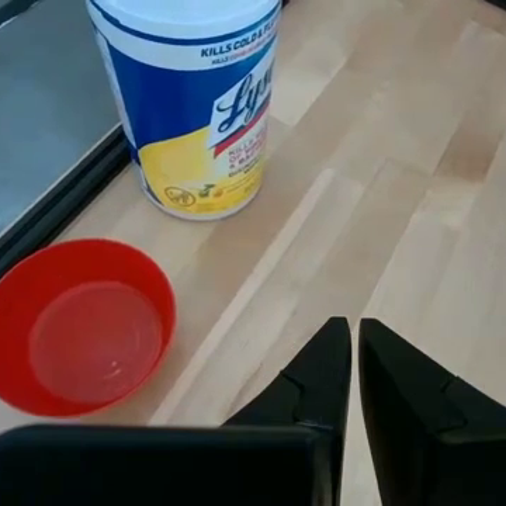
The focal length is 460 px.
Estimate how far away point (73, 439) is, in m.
0.04
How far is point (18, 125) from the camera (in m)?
1.45
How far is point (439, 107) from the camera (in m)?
0.49
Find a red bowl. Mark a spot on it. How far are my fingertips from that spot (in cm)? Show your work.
Where the fingertips would meet: at (351, 337), depth ~ 11.0 cm
Red bowl: at (78, 314), depth ~ 33.3 cm
Ahead = object depth - fingertip depth = 33.3 - 11.0 = 22.3 cm
Right of the fingertips ~ -18.0 cm
Down from the fingertips ~ 2.2 cm
Distance = sqrt(ahead**2 + right**2 + down**2) = sqrt(22.3**2 + (-18.0)**2 + 2.2**2) = 28.7 cm
